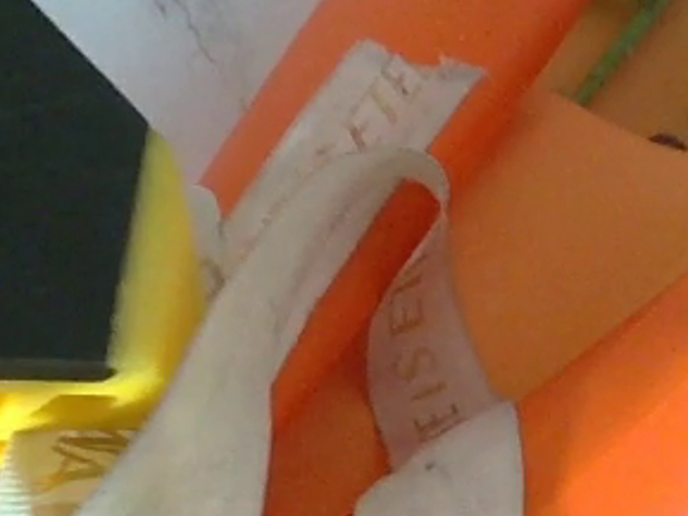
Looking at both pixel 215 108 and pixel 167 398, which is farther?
pixel 215 108

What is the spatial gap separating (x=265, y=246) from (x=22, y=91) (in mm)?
48

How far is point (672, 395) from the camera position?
0.15 meters

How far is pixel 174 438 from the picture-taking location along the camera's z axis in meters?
0.11

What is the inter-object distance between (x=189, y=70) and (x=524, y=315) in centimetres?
13.1

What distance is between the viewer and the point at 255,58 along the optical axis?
0.931 ft

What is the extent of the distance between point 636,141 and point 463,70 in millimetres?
48

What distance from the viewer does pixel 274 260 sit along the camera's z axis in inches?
5.50

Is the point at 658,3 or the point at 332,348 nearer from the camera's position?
the point at 332,348

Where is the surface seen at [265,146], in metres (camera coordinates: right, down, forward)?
(-0.018, -0.025, 0.211)

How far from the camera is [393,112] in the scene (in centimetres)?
19.5

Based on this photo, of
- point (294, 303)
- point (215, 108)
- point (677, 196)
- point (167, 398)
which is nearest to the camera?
point (167, 398)

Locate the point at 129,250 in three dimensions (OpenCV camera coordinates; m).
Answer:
(-0.025, -0.001, 0.107)

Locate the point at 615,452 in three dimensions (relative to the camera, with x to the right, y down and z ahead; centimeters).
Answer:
(4.1, 3.0, 15.1)

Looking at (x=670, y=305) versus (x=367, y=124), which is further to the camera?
(x=367, y=124)

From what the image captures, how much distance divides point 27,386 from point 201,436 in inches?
0.97

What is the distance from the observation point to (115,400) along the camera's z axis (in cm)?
10.5

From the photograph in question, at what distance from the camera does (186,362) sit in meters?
0.11

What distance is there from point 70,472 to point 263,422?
0.03m

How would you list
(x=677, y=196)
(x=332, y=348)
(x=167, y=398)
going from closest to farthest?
1. (x=167, y=398)
2. (x=332, y=348)
3. (x=677, y=196)

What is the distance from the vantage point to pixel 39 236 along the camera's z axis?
0.10m

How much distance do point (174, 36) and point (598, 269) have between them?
144 mm

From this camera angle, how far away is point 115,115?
11.4cm
